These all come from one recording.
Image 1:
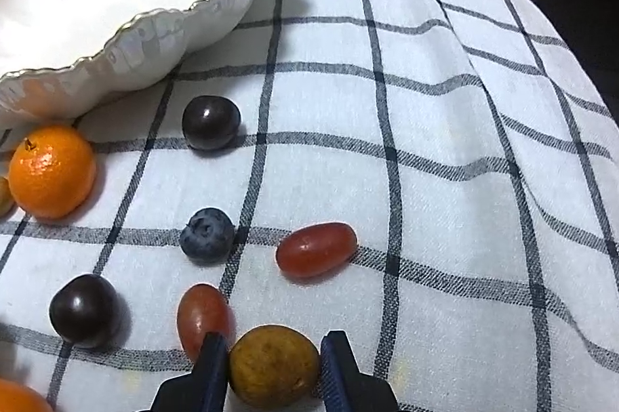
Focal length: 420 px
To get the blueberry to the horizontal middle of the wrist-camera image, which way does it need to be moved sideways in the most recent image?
right
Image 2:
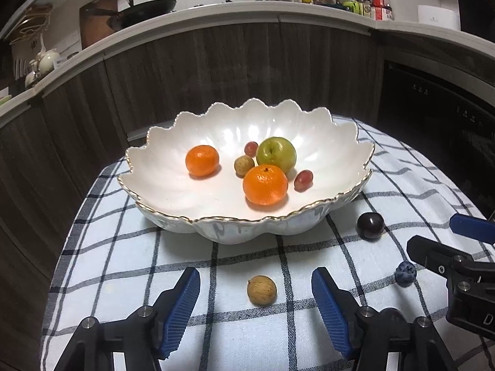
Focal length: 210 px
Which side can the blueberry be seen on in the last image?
right
